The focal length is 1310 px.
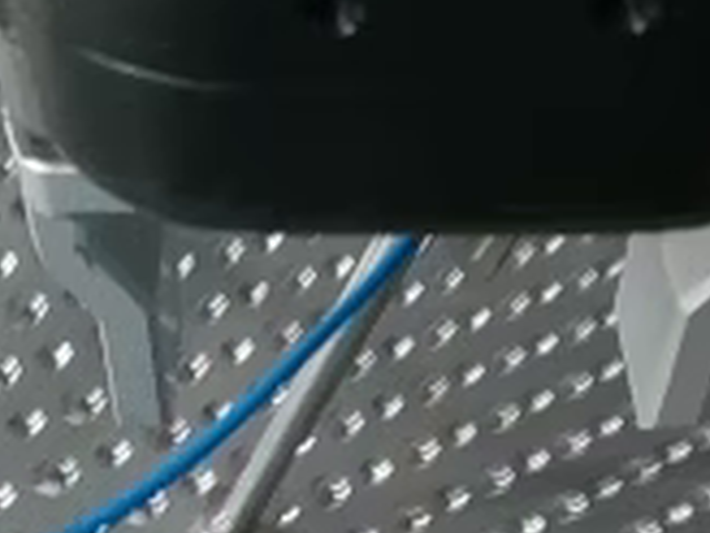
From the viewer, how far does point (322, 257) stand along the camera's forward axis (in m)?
0.351

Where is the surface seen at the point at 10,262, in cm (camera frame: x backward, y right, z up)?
(-31.3, -8.3, 0.1)

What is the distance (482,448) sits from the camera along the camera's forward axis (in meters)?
0.328

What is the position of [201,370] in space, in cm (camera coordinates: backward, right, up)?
(-31.1, -3.7, -2.5)

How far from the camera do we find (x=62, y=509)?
0.275 meters

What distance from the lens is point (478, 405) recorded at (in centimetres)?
33.7

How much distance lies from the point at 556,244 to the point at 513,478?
88 mm

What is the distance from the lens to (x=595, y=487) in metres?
0.337

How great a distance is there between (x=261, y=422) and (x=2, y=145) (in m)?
0.101

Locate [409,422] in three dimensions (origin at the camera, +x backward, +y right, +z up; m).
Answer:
(-0.324, 0.013, -0.039)

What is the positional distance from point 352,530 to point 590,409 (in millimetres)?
84

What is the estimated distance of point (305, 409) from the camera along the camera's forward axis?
0.249 metres

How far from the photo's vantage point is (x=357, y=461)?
1.021 feet

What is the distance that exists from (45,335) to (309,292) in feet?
0.238

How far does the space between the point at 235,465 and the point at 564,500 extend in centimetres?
8.7

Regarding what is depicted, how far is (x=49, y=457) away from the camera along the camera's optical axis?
28.2 cm

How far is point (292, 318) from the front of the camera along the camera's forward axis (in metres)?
0.333
